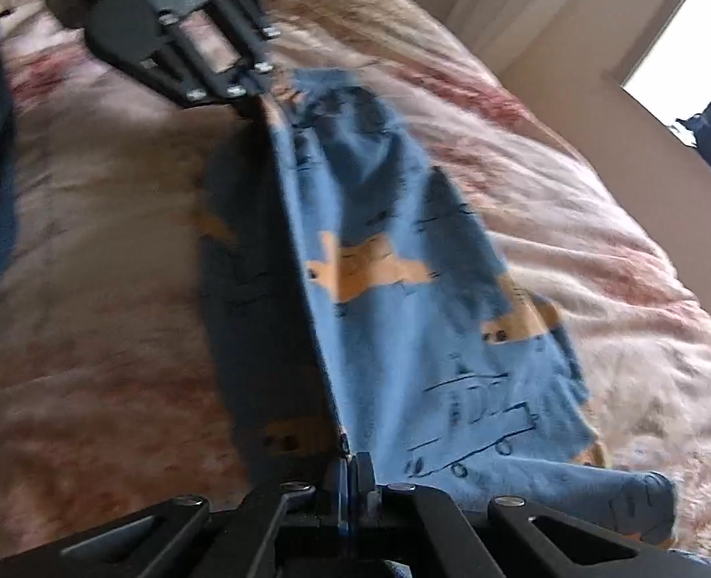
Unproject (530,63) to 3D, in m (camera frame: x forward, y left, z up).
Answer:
(1.632, -0.636, 0.843)

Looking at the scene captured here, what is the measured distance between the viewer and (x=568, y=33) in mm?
1495

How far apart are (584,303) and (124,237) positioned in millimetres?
299

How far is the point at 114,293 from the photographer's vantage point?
0.225 meters

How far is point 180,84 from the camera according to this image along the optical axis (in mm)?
269

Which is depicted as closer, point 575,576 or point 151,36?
point 575,576

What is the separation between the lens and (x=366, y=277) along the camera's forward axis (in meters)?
0.244

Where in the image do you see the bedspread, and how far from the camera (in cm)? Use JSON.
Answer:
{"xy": [643, 287], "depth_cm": 37.4}

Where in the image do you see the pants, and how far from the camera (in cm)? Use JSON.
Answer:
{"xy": [410, 287], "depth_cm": 24.3}

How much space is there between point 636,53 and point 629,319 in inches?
58.66

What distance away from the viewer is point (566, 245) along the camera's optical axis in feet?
1.214

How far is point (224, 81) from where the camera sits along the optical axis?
28.6 centimetres

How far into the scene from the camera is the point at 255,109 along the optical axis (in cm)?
30.1

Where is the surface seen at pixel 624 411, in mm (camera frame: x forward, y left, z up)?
(278, -171, -73)

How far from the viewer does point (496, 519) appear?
8.2cm

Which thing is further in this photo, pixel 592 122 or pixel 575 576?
pixel 592 122

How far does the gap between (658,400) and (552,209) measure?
0.179 m

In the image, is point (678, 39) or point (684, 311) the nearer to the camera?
point (684, 311)

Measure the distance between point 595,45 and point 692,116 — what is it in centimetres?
43.1
